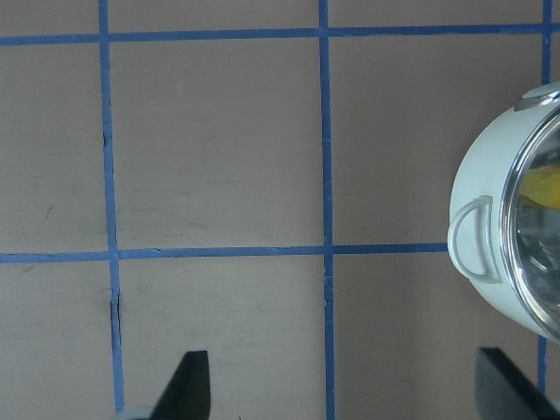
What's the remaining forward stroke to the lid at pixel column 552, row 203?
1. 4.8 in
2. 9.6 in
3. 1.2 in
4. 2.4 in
2
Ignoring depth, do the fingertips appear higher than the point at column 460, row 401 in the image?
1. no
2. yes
2
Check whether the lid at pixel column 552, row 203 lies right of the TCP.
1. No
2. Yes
2
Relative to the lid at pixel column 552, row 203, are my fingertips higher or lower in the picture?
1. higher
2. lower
2
